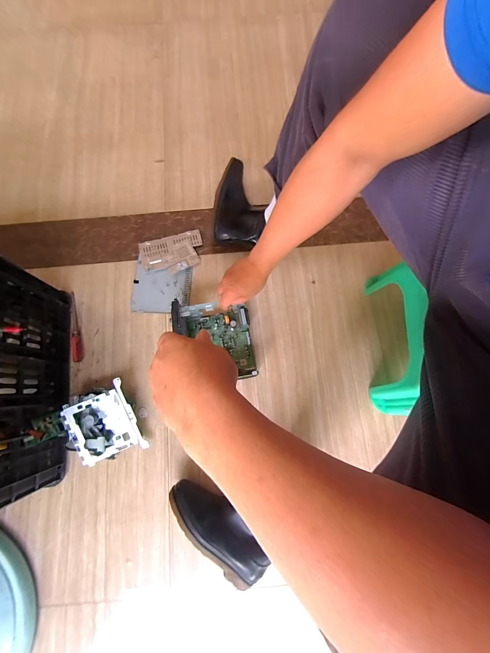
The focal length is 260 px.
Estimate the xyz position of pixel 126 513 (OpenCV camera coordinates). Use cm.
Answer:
(-28.1, 44.5, 60.6)

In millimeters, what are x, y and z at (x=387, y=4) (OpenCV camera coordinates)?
(153, -345, 285)

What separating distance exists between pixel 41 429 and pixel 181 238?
579 millimetres

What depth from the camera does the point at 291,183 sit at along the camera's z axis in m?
0.361

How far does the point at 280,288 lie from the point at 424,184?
1.363ft

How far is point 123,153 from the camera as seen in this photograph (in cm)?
84.5

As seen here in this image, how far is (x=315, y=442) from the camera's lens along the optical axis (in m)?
0.630

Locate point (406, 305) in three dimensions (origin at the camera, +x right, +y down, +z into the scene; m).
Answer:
(0.333, -0.043, 0.536)

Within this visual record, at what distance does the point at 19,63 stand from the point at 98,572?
5.299 ft

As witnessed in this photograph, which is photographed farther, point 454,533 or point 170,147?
point 170,147

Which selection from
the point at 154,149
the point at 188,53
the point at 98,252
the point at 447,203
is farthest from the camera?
the point at 188,53

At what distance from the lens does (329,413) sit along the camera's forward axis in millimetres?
644

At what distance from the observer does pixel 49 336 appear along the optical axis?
2.094 feet

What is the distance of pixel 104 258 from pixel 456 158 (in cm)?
79.8

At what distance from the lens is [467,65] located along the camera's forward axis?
19.9 centimetres

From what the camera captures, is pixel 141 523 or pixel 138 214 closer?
pixel 141 523

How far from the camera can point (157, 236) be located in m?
0.775

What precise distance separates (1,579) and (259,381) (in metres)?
0.724

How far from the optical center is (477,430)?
0.273 meters

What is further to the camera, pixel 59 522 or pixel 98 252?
pixel 98 252

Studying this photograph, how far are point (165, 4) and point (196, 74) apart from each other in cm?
41.6

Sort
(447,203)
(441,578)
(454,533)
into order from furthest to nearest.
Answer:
(447,203)
(454,533)
(441,578)

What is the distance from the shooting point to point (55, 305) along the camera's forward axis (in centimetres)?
67.1
